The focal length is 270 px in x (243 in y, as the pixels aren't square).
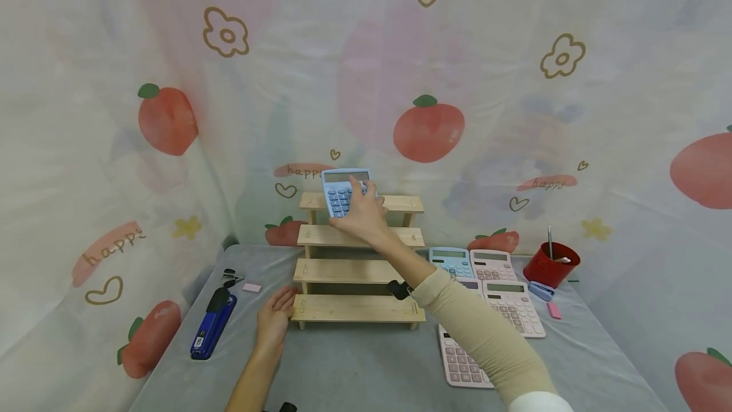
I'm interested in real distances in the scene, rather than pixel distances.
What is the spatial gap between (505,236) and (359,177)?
49.0cm

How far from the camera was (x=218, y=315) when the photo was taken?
584 millimetres

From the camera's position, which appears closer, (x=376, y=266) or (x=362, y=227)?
(x=362, y=227)

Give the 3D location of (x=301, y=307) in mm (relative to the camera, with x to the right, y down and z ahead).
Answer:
(-140, 252, 589)

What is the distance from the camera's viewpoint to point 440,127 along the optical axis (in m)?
0.572

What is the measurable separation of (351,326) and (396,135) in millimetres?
481

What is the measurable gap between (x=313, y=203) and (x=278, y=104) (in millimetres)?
243

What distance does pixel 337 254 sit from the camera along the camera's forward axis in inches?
30.46

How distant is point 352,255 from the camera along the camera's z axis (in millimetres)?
754

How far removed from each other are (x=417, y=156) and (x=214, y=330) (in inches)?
24.12

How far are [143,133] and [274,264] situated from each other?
44.9 cm

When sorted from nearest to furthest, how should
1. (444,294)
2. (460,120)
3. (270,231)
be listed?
1. (444,294)
2. (460,120)
3. (270,231)

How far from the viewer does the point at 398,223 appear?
2.489ft

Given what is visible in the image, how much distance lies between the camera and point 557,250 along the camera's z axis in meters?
0.726

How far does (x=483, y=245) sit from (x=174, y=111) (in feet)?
2.835

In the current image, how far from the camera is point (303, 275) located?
0.586 metres

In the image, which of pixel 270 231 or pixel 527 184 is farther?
pixel 270 231

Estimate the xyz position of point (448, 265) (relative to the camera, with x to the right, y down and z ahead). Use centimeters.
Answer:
(23.9, 18.9, 75.6)

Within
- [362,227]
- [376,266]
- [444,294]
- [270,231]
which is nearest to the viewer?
[444,294]

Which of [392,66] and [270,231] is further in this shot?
[270,231]

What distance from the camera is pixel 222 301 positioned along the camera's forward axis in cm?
59.9

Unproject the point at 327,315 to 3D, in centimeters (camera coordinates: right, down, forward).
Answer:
(-8.0, 26.6, 57.8)

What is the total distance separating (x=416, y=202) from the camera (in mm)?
659
